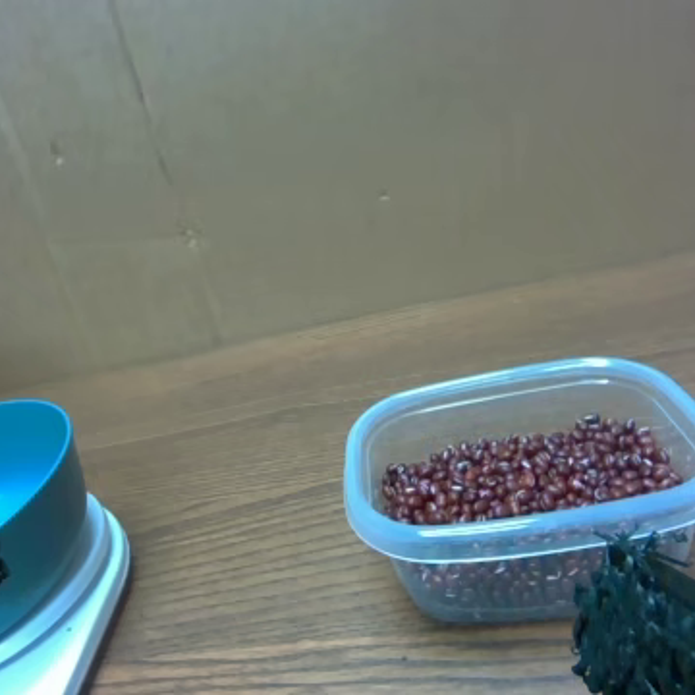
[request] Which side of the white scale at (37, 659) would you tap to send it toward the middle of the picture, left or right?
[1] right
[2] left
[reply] [2] left
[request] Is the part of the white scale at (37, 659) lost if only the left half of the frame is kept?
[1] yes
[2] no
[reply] [2] no
